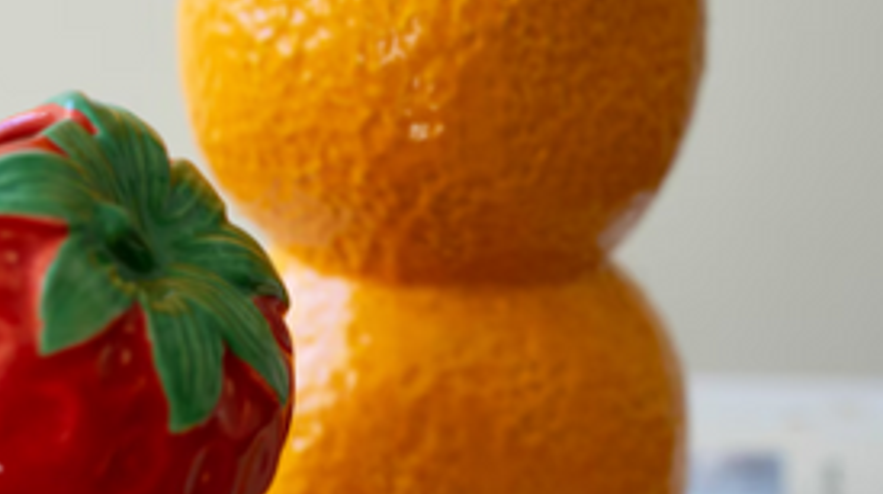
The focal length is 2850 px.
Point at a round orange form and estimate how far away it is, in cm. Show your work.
Pixel: (444, 46)
Edge pixels: (187, 33), (701, 59)
Apparent size = √((701 − 187)² + (59 − 33)²) = 515 px
True size ≈ 10.0 cm
Depth = focal length × true size ÷ apparent size = 2850 × 10.0 ÷ 515 = 55.3 cm
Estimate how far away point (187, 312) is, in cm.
44.1
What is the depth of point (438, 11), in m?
0.54
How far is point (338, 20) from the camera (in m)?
0.55
